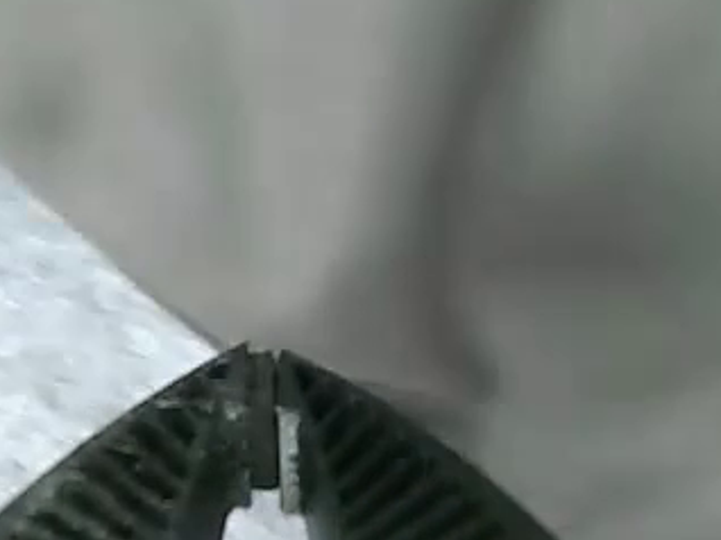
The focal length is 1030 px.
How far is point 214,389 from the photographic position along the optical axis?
12.8 cm

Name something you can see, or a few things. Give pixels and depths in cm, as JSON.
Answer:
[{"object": "grey shirt", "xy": [579, 121], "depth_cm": 15.0}]

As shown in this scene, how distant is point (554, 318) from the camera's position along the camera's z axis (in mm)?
171

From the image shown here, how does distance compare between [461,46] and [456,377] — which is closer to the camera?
[461,46]

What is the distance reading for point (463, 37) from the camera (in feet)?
0.469

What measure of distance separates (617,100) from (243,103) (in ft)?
0.179

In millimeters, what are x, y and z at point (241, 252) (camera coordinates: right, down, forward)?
(-20, -3, 171)

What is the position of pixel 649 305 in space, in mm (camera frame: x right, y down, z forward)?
(47, 6, 168)

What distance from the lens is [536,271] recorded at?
0.166 m

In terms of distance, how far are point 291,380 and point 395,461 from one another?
0.076 feet

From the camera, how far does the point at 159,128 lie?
0.159 m

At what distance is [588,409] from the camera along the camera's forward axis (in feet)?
0.602

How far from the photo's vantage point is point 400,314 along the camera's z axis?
16.7cm

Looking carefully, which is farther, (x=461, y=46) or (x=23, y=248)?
(x=23, y=248)

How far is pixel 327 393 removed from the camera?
0.416ft

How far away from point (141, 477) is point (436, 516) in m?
0.031
